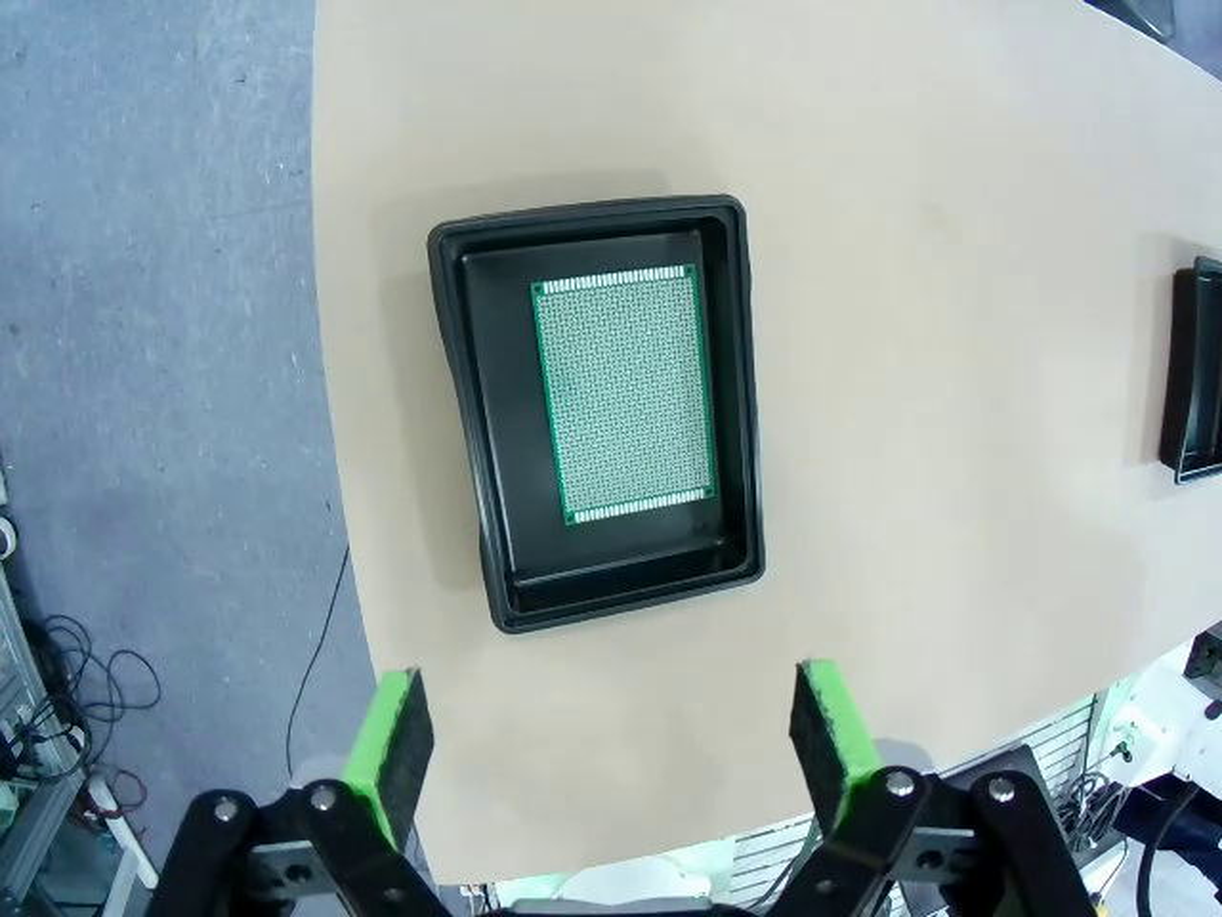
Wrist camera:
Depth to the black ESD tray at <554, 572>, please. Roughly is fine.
Depth: 14 inches.
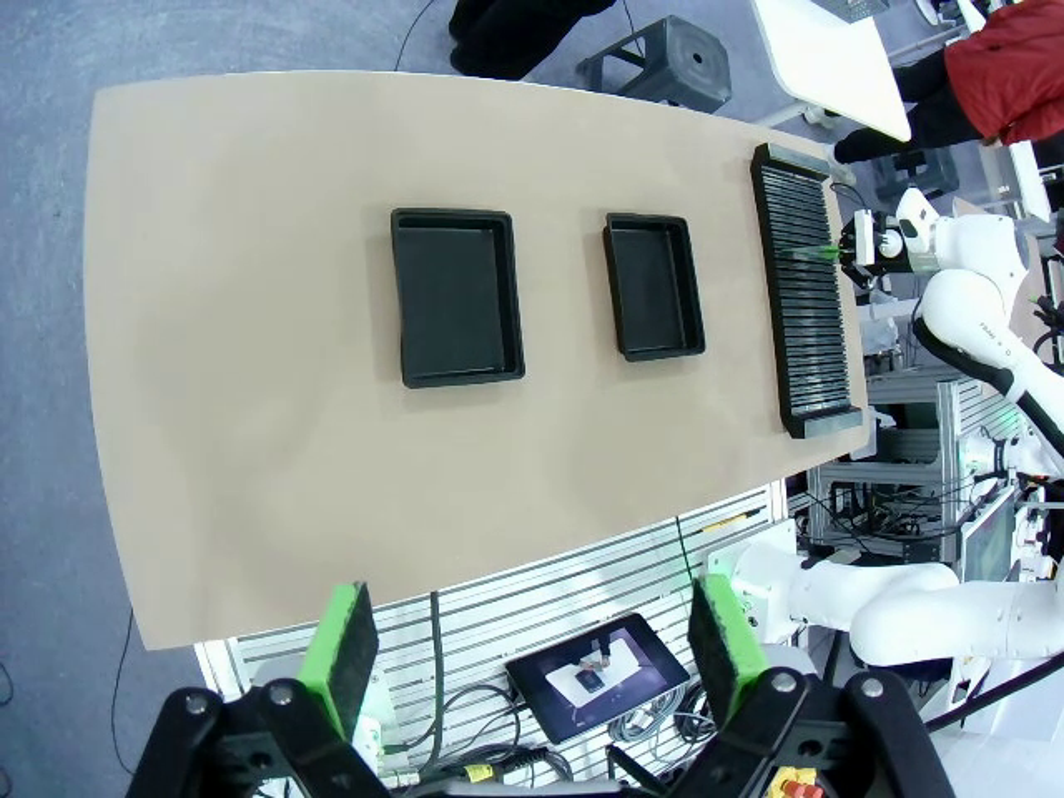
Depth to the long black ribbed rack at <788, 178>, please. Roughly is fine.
Depth: 36 inches.
